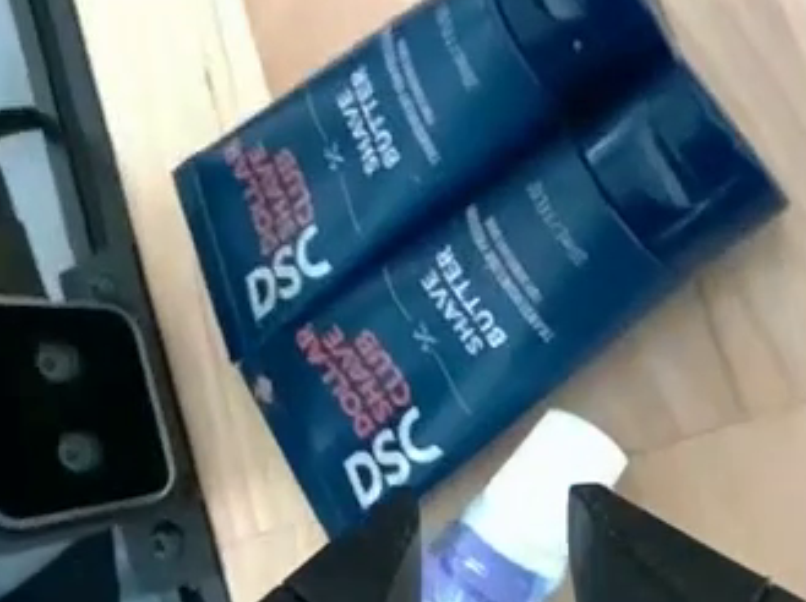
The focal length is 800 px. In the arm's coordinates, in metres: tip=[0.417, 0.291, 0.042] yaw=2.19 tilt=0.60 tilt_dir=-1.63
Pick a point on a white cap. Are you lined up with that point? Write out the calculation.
White cap: at (567, 453)
Spot straight below the gripper: (540, 498)
Gap right in the picture: about 0.003 m
Gap up in the picture: about 0.006 m
Picture right, in the arm's axes = (cos(yaw), sin(yaw)) = (cos(2.19), sin(2.19)) = (-0.580, 0.814)
Picture up, in the arm's axes = (-sin(yaw), cos(yaw)) = (-0.814, -0.580)
Move = gap right * picture right + gap up * picture up = 0.003 * (-0.580, 0.814) + 0.006 * (-0.814, -0.580) = (-0.007, -0.001) m
New position = tip + move = (0.417, 0.291) + (-0.007, -0.001) = (0.410, 0.290) m
Distance to move = sqrt((-0.007)^2 + (-0.001)^2) = 0.007 m
Lined up (within 0.02 m)? 0.007 < 0.02, so yes
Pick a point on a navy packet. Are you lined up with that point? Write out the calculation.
Navy packet: at (403, 375)
Spot straight below the gripper: (540, 498)
Gap right in the picture: about -0.025 m
Gap up in the picture: about 0.019 m
Picture right, in the arm's axes = (cos(yaw), sin(yaw)) = (cos(2.19), sin(2.19)) = (-0.580, 0.814)
Picture up, in the arm's axes = (-sin(yaw), cos(yaw)) = (-0.814, -0.580)
Move = gap right * picture right + gap up * picture up = -0.025 * (-0.580, 0.814) + 0.019 * (-0.814, -0.580) = (-0.001, -0.031) m
New position = tip + move = (0.417, 0.291) + (-0.001, -0.031) = (0.416, 0.260) m
Distance to move = sqrt((-0.001)^2 + (-0.031)^2) = 0.031 m
Lined up (within 0.02 m)? 0.031 >= 0.02, so no
